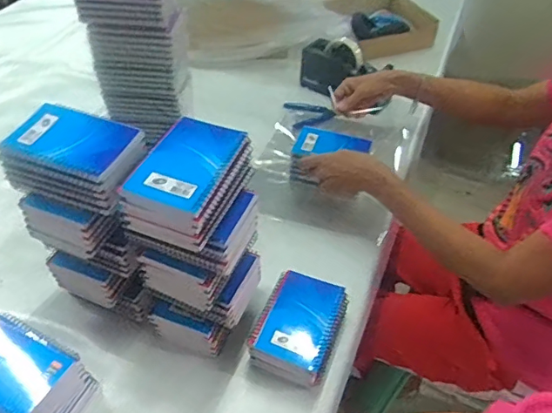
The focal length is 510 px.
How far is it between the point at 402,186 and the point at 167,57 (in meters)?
0.410

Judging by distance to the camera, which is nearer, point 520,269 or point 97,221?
point 97,221

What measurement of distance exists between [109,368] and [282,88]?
0.746 metres

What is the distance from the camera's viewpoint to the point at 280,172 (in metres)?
0.954

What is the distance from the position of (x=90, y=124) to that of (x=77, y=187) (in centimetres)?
8.2

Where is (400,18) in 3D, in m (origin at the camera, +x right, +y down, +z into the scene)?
(0.346, -0.520, 1.411)

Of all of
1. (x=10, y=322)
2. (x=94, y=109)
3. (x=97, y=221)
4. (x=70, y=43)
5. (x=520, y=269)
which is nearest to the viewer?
(x=97, y=221)

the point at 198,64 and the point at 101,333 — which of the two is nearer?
the point at 101,333

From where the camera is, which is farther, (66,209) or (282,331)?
(282,331)

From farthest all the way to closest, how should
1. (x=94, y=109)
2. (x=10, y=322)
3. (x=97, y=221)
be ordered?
(x=94, y=109), (x=10, y=322), (x=97, y=221)

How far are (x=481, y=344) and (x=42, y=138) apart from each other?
77.3cm

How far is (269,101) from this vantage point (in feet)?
3.832

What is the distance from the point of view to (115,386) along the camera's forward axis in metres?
0.649

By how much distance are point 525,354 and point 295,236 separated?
43.1cm

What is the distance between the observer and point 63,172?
51.8cm

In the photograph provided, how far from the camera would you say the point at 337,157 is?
800 millimetres

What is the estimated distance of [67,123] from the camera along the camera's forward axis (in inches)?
22.01

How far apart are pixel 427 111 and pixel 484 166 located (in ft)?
5.946

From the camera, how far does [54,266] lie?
2.117ft

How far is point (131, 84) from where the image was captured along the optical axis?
2.702 feet

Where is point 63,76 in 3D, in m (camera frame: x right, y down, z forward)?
(-0.514, -0.316, 1.213)

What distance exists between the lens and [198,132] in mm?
554

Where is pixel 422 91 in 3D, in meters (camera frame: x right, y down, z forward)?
(0.287, -0.226, 1.000)
